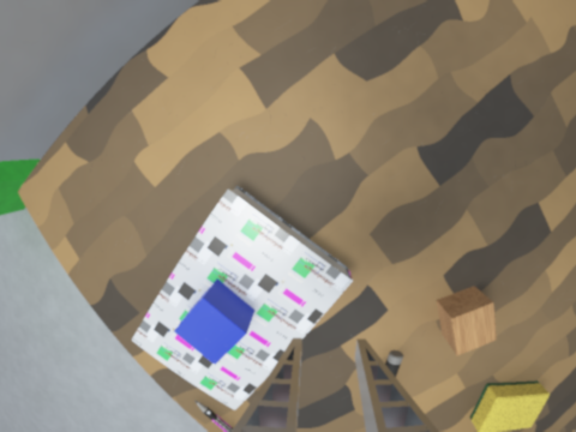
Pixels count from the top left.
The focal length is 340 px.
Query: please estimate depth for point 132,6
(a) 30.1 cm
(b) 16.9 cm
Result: a
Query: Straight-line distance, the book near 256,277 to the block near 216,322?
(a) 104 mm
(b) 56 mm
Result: b
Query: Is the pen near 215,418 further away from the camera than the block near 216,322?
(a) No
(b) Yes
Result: b
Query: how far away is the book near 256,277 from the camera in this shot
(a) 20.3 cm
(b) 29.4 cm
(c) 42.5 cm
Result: b
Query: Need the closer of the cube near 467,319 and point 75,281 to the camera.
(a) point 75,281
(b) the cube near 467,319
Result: b
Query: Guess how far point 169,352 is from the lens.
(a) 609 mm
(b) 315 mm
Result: b
